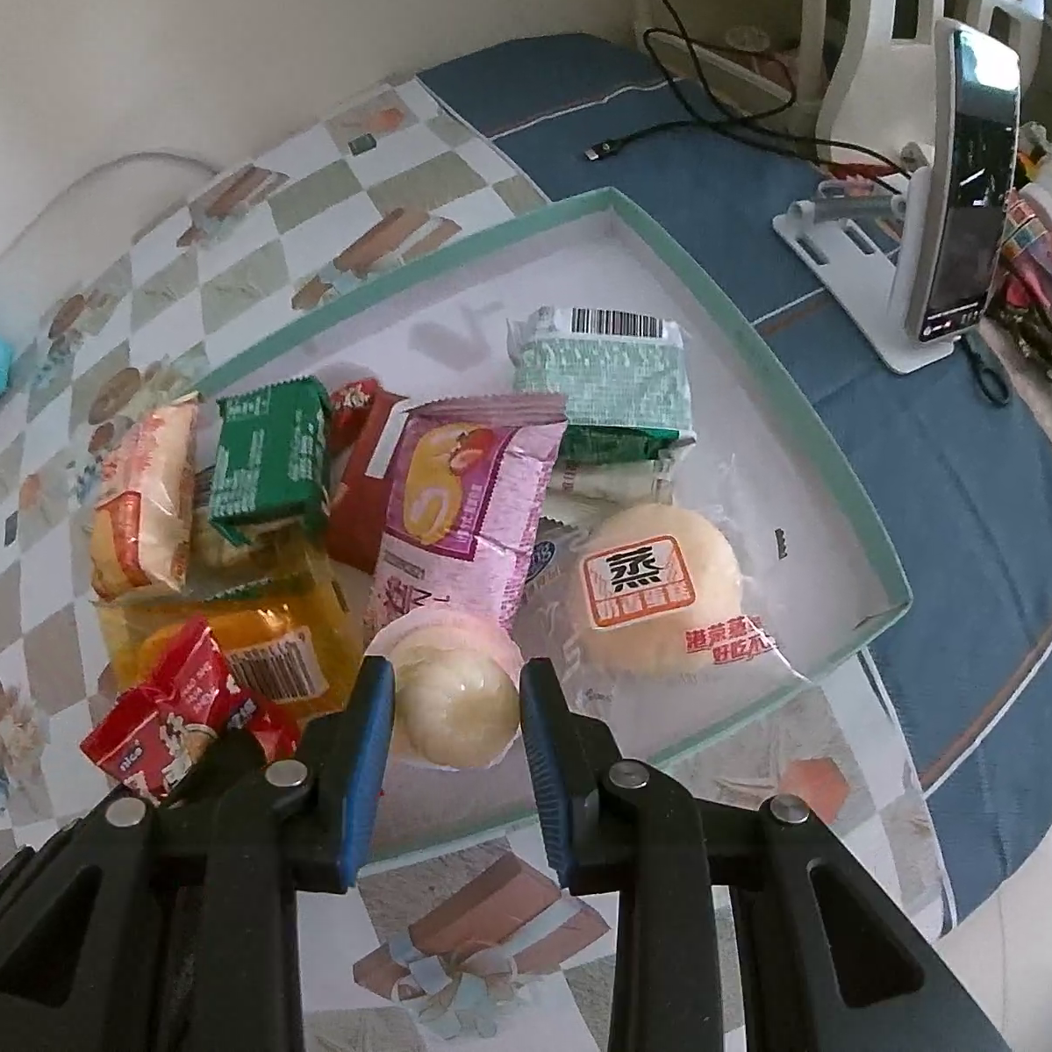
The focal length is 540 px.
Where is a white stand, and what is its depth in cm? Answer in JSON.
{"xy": [847, 261], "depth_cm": 20.6}
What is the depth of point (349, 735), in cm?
9.2
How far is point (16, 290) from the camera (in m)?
0.362
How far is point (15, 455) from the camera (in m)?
0.337
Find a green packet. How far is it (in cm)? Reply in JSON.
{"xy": [618, 364], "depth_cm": 17.0}
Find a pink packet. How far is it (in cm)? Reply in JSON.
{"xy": [472, 463], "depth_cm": 15.4}
